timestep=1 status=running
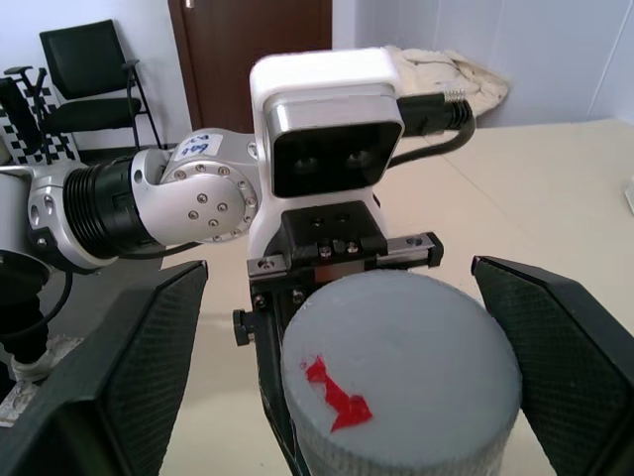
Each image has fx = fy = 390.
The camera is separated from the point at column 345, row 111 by 109 mm.
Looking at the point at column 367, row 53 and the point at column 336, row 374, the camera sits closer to the point at column 336, row 374.
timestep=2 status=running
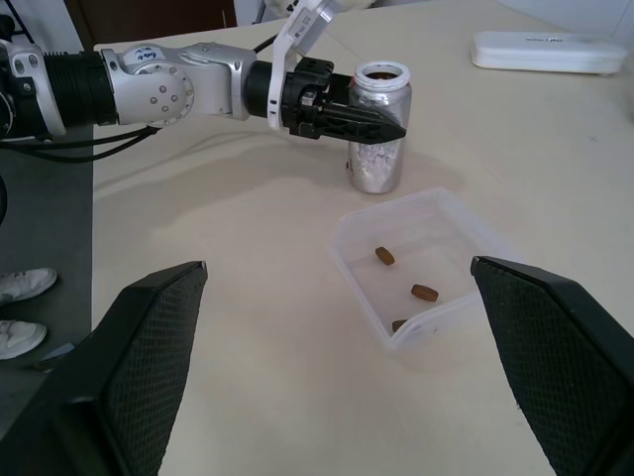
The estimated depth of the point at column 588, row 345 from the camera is 62 mm.
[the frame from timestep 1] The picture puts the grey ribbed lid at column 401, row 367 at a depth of 75 mm.
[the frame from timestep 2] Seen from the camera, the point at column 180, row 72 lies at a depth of 312 mm.
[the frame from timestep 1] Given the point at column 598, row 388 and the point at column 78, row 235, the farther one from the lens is the point at column 78, row 235.
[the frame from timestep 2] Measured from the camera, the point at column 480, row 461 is 211 mm away.
